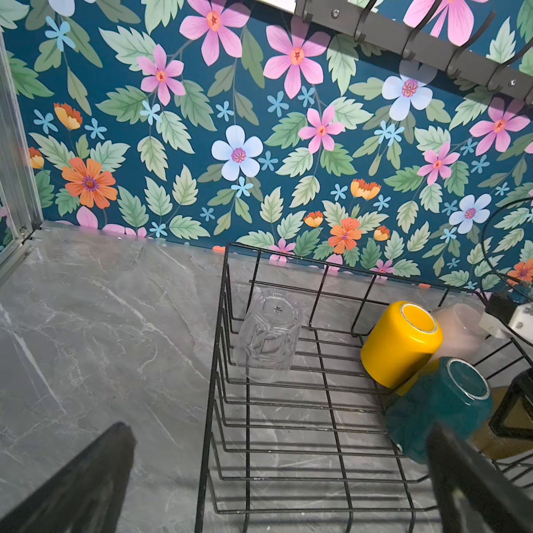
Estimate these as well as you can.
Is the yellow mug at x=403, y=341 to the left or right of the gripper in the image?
Right.
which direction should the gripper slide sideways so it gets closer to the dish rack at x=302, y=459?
Right.
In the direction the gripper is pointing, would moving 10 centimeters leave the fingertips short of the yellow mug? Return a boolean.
True
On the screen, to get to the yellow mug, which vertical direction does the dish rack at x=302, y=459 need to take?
Up.
